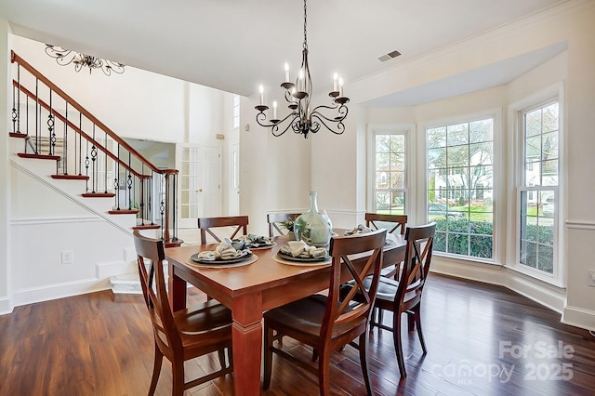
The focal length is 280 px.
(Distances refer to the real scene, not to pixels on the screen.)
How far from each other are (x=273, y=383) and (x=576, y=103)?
10.6 feet

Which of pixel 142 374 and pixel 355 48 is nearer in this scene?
pixel 142 374

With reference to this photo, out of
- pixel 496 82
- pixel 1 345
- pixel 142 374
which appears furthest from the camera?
pixel 496 82

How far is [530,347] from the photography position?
206 cm

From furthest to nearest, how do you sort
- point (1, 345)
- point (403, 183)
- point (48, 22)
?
1. point (403, 183)
2. point (48, 22)
3. point (1, 345)

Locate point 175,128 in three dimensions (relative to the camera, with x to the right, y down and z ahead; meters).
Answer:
(-2.80, -1.58, 6.44)

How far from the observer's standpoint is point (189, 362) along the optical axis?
1920 mm

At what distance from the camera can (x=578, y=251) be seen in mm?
2373

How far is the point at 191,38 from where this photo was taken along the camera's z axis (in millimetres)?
2852

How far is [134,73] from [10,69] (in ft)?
11.7

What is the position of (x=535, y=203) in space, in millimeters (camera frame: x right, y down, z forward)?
(2617, 56, 3088)

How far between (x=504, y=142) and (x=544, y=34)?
4.07 ft

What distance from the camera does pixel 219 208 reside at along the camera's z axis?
7.05m

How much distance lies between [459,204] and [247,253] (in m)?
3.31

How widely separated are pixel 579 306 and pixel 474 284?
110 centimetres

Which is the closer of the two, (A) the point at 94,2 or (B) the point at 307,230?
(B) the point at 307,230

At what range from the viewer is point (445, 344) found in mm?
2121

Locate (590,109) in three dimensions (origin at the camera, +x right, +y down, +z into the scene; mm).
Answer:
(2407, -729, 2309)

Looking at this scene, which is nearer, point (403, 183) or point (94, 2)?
point (94, 2)

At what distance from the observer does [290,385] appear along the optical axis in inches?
66.0

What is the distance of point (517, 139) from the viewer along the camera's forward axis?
3271 millimetres

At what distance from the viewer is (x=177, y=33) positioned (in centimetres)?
276

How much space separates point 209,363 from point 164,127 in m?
5.65
